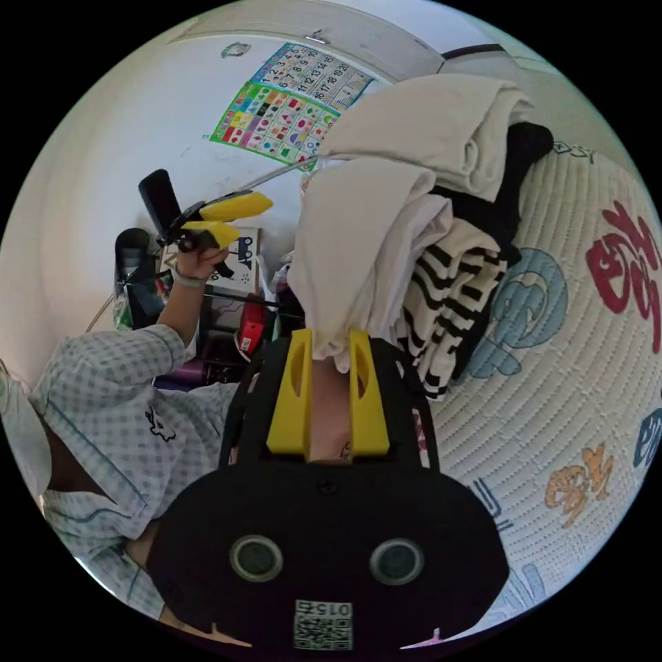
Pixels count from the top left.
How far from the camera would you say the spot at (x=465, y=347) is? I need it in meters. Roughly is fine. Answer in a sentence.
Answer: From where the picture was taken, the spot at (x=465, y=347) is about 0.15 metres away.
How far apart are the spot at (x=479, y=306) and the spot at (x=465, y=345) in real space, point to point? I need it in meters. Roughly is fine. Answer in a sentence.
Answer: The distance of the spot at (x=479, y=306) from the spot at (x=465, y=345) is about 0.04 metres.
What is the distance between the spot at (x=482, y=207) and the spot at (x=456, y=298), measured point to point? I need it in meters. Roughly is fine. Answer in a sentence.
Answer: Between the spot at (x=482, y=207) and the spot at (x=456, y=298), the distance is 0.08 metres.
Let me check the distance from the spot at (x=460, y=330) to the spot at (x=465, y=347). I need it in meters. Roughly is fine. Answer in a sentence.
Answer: The straight-line distance between the spot at (x=460, y=330) and the spot at (x=465, y=347) is 0.02 metres.
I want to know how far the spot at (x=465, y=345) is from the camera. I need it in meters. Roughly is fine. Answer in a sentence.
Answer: From where the picture was taken, the spot at (x=465, y=345) is about 0.15 metres away.
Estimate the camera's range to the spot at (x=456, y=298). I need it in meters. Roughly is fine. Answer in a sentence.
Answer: Seen from the camera, the spot at (x=456, y=298) lies at a depth of 0.14 metres.
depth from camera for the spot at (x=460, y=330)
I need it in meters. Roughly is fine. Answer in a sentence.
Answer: Along the camera's viewing axis, the spot at (x=460, y=330) is 0.14 metres out.
